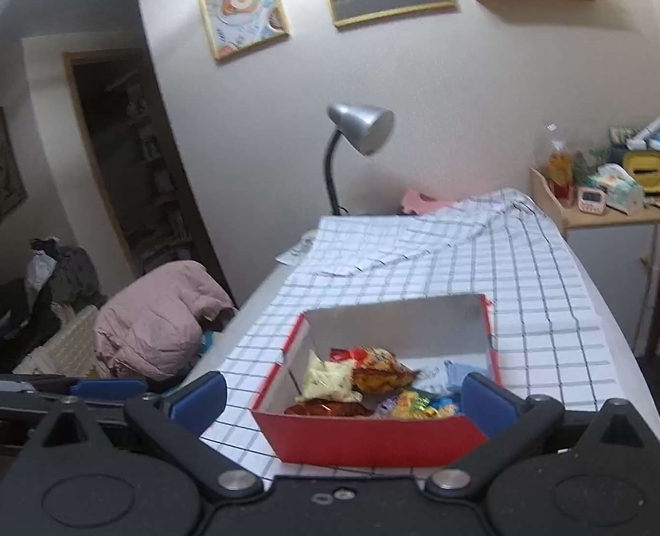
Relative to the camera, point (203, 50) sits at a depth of 44.6 inches.
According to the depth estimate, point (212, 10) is 40.8 inches from the camera.
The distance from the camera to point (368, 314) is 21.4 inches.
